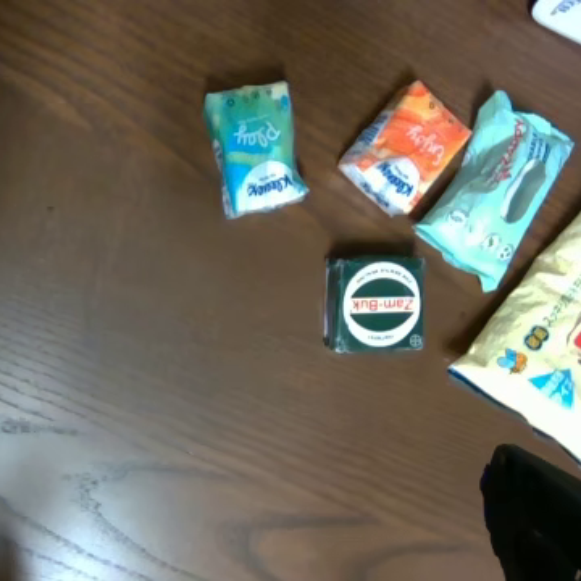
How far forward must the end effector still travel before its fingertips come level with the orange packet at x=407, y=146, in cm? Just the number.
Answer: 26.8
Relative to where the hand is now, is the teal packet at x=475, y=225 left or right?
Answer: right
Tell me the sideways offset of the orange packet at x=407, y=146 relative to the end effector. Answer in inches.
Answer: right 4.5
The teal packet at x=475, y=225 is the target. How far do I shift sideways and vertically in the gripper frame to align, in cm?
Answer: right 16.2; down 3.9
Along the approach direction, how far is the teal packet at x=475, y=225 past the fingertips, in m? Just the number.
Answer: 0.256
